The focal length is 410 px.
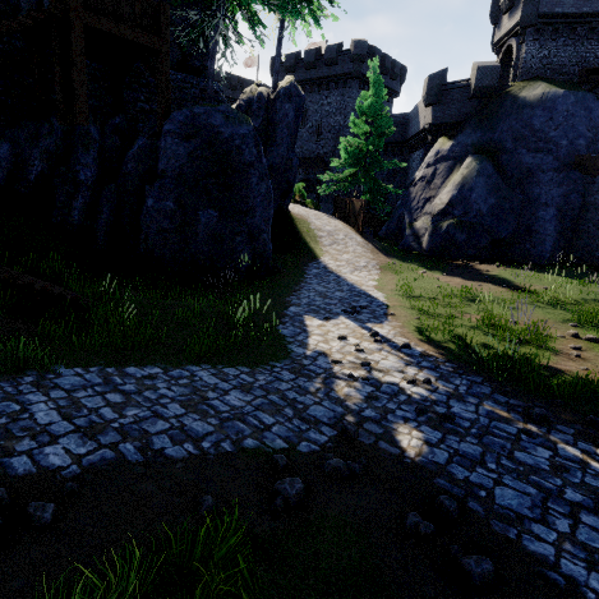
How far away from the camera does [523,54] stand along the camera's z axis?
27071 millimetres

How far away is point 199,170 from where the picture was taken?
13903 mm

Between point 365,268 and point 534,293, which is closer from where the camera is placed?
point 534,293

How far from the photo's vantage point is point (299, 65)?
4362 cm

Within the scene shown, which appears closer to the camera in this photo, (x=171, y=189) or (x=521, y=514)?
(x=521, y=514)

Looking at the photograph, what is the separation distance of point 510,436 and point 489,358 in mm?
2695

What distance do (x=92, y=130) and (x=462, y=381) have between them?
13577 mm

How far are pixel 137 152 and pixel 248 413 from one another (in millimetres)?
11366

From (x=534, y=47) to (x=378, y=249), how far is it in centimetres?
1696

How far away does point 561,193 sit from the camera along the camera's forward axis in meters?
23.8

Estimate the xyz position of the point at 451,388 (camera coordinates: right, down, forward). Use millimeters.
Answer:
(2863, 1712, 8205)

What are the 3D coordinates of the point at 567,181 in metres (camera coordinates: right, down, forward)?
(14.46, -6.43, 23.79)

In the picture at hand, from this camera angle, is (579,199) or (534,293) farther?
(579,199)

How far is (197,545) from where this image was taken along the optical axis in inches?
136

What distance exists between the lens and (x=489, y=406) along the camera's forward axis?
7.64 metres

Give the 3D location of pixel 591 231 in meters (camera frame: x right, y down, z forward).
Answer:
(15.80, -3.72, 23.99)

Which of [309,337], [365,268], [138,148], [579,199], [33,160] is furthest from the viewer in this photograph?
[579,199]

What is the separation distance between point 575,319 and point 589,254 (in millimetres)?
13744

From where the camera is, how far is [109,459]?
4333 mm

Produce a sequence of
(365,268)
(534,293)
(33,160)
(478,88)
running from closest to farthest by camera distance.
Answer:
(33,160) → (534,293) → (365,268) → (478,88)

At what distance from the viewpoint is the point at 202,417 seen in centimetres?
573

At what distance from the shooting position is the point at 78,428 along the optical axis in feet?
15.4

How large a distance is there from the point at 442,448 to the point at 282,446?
2.40 meters
